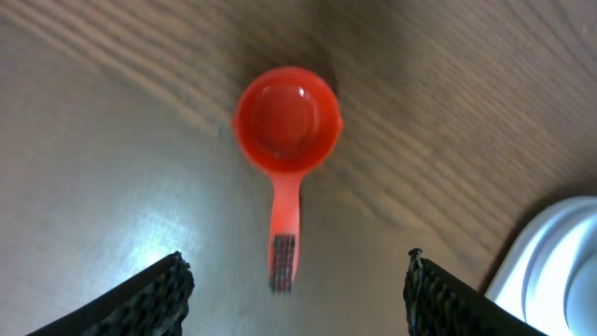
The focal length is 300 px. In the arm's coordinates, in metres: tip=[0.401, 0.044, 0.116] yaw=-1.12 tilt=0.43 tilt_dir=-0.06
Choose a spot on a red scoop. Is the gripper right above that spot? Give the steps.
Red scoop: pixel (286, 121)
Spot straight below the gripper: (260, 201)
Offset right in the image ~ 0.016 m
Offset up in the image ~ 0.057 m
Image right, in the arm's axes = (cos(yaw), sin(yaw)) = (cos(-1.12), sin(-1.12)) = (0.436, -0.900)
Image up, in the arm's axes = (-sin(yaw), cos(yaw)) = (0.900, 0.436)
Move = offset right * image right + offset up * image up = 0.016 * (0.436, -0.900) + 0.057 * (0.900, 0.436) = (0.058, 0.010) m
New position = tip + move = (0.401, 0.044) + (0.058, 0.010) = (0.459, 0.054) m
Distance to move = sqrt(0.058**2 + 0.010**2) = 0.059 m
Lined up (within 0.02 m)? 0.059 >= 0.02, so no
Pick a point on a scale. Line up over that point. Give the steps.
Scale: pixel (560, 266)
Spot straight below the gripper: (260, 201)
Offset right in the image ~ 0.226 m
Offset up in the image ~ -0.050 m
Image right, in the arm's axes = (cos(yaw), sin(yaw)) = (cos(-1.12), sin(-1.12)) = (0.436, -0.900)
Image up, in the arm's axes = (-sin(yaw), cos(yaw)) = (0.900, 0.436)
Move = offset right * image right + offset up * image up = 0.226 * (0.436, -0.900) + (-0.050) * (0.900, 0.436) = (0.054, -0.225) m
New position = tip + move = (0.401, 0.044) + (0.054, -0.225) = (0.455, -0.181) m
Distance to move = sqrt(0.054**2 + (-0.225)**2) = 0.231 m
Lined up already (within 0.02 m)? 0.231 >= 0.02, so no
